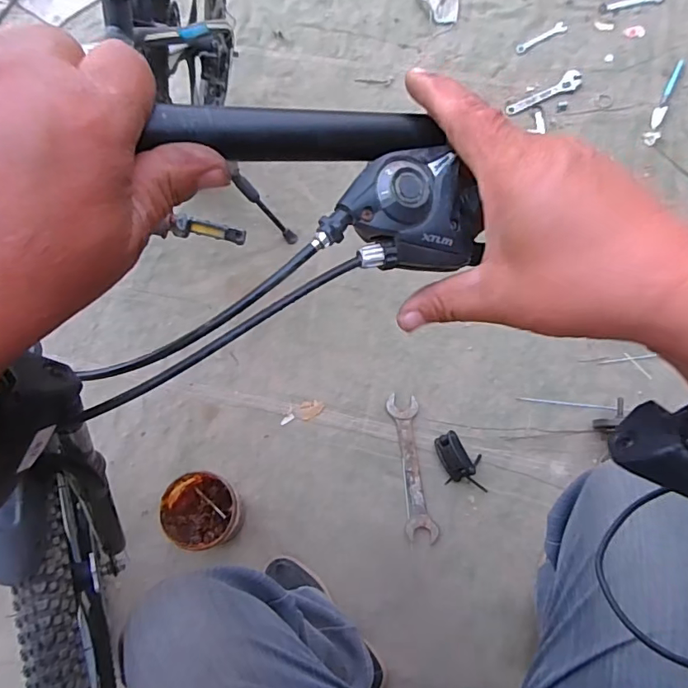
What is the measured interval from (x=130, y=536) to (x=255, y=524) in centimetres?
23.0

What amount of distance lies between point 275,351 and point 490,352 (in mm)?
430

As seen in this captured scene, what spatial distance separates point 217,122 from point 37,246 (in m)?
0.10

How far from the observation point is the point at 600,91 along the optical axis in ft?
3.94

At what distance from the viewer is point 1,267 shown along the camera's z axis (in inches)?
5.89

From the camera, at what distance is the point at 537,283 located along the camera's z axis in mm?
220

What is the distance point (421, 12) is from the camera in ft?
4.19

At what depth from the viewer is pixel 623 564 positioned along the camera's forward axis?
43.5cm

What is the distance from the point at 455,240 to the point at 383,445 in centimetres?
69.5

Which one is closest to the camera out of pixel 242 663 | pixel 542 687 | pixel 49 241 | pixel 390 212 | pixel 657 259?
pixel 49 241

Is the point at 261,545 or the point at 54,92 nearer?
the point at 54,92

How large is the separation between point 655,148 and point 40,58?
4.058ft

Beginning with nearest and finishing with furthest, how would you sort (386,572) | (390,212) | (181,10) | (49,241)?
1. (49,241)
2. (390,212)
3. (386,572)
4. (181,10)

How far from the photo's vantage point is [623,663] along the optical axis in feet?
1.31

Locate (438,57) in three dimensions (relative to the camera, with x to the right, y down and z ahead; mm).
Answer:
(223, -671, 1253)

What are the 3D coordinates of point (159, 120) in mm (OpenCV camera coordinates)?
(-75, -88, 205)

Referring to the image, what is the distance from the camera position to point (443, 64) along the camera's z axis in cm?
125.2

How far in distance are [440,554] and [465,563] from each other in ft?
0.15

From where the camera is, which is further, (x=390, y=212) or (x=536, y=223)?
(x=390, y=212)

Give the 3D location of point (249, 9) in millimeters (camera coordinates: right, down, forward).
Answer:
(-236, -810, 1288)

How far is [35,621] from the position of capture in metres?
0.37

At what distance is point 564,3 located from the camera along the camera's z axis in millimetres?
1278

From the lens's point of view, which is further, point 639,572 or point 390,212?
point 639,572
